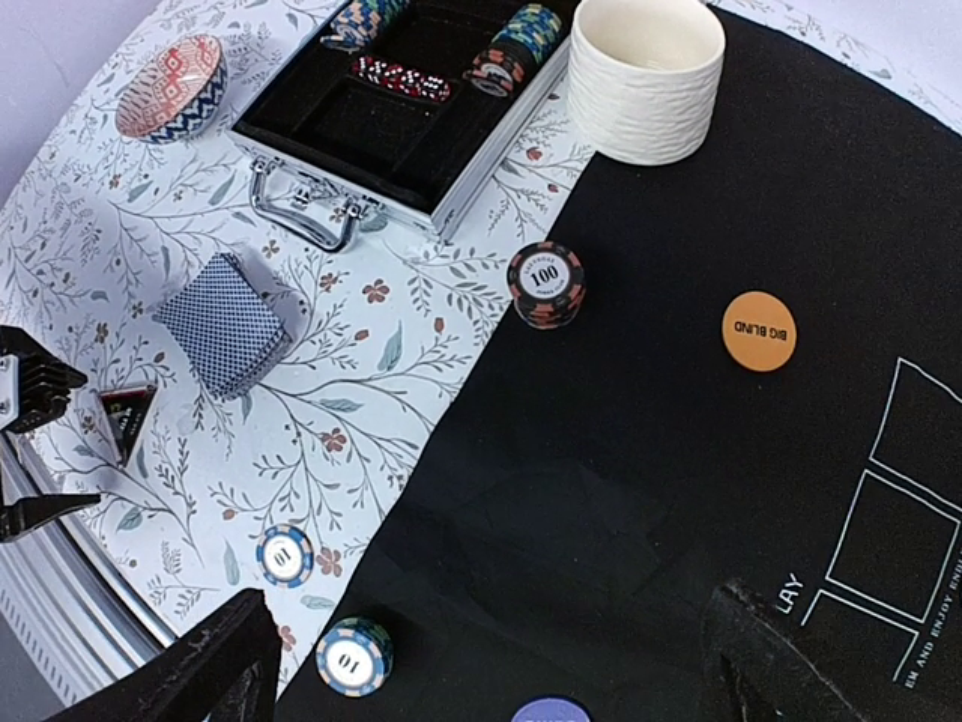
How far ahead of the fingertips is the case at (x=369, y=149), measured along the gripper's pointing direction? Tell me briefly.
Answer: Roughly 0.307 m.
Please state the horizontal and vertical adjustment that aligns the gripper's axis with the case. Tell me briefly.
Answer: Jog 0.081 m left and 0.077 m up.
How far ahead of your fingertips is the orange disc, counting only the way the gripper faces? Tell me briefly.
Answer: Roughly 0.190 m ahead of the tips.
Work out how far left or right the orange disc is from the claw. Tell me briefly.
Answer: Something like 0.162 m right.
